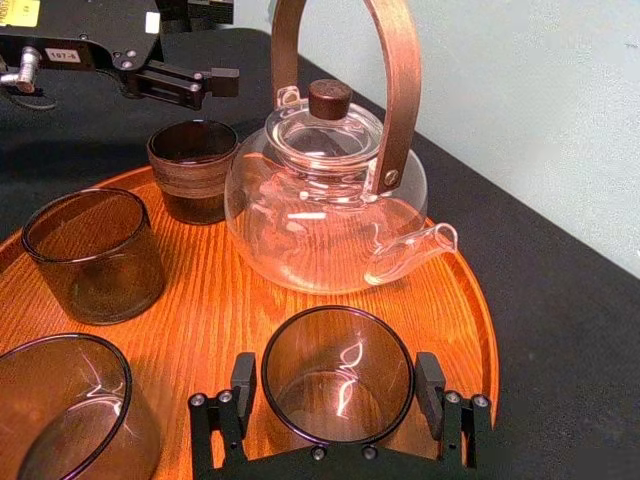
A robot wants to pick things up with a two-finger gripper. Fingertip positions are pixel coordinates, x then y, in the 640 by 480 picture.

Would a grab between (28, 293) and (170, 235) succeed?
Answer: Yes

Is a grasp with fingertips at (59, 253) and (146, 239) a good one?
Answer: No

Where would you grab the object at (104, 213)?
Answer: [[22, 284], [170, 232]]

